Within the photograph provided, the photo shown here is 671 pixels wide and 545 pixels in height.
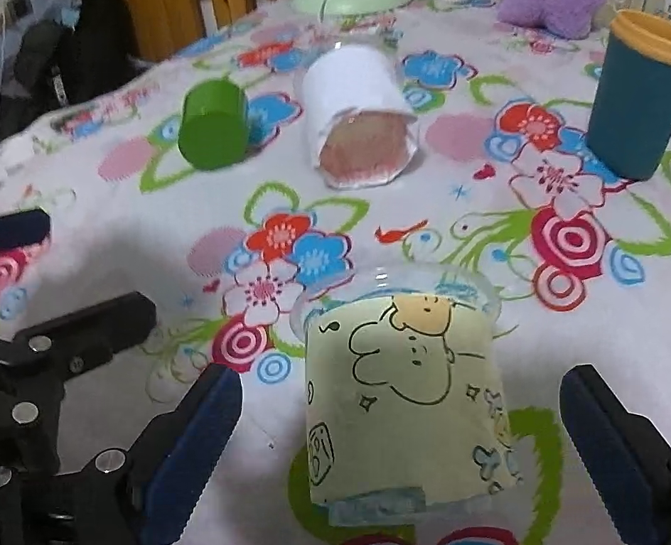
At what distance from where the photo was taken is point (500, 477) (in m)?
0.105

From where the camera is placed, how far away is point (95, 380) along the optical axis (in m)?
0.200

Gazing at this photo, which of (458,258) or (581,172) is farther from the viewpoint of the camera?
(581,172)

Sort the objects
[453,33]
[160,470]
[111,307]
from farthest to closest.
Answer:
[453,33] → [111,307] → [160,470]

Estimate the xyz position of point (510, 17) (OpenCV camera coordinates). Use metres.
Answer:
(0.208, -0.318, 0.444)

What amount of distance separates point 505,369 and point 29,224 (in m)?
0.244

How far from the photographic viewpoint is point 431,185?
0.863 feet

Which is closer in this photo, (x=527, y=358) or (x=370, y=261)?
(x=527, y=358)

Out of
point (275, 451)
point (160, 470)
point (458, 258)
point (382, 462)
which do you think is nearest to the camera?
point (160, 470)

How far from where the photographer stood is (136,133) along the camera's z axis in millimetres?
355

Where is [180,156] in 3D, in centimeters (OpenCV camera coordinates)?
(-12.3, -8.8, 31.9)

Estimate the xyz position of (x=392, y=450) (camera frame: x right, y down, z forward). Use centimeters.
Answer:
(1.3, 4.6, 10.5)

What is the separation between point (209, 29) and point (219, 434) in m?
0.972

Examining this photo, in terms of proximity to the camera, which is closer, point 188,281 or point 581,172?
point 188,281

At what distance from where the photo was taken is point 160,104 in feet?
1.273

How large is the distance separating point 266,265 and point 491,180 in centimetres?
14.9

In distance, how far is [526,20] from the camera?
0.434m

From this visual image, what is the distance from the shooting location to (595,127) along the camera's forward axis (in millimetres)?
257

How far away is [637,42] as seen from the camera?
0.185 meters

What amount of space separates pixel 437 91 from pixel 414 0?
12.02 inches

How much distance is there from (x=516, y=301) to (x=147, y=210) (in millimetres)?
240

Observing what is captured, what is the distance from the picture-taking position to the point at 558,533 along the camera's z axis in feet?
0.429

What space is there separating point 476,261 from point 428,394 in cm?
12.6
